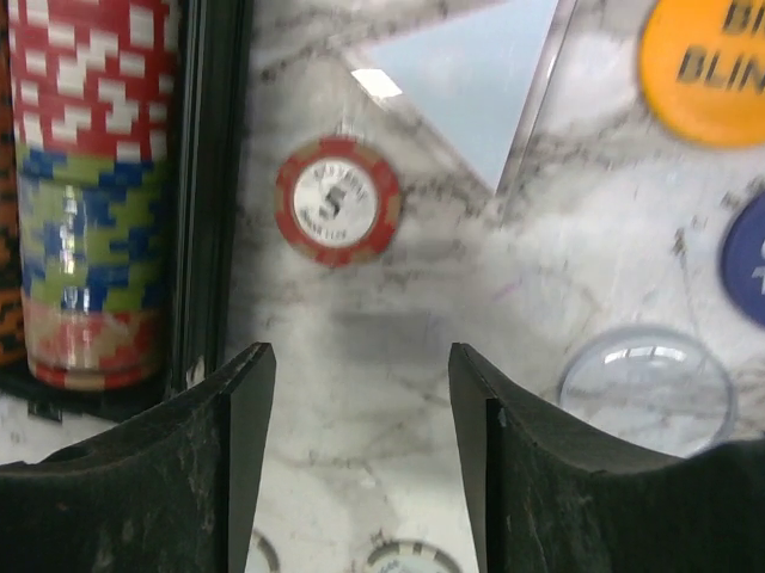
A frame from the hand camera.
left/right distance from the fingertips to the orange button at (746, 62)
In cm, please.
9.6cm right
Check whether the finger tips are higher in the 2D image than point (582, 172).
no
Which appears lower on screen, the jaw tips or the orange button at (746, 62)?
the jaw tips
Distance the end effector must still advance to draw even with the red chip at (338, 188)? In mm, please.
47mm
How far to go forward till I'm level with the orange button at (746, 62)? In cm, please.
4.4cm
